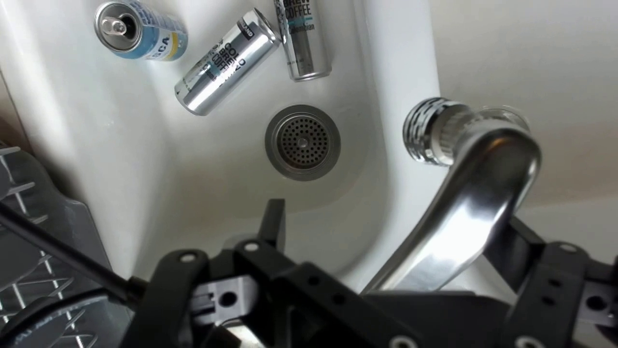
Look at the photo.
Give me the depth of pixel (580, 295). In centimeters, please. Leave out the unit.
8.8
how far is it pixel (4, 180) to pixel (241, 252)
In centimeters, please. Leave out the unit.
26.1
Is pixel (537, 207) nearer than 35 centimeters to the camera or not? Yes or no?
No.
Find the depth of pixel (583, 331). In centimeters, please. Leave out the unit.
34.1
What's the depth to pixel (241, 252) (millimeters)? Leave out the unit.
112
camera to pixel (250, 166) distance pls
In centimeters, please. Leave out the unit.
55.2
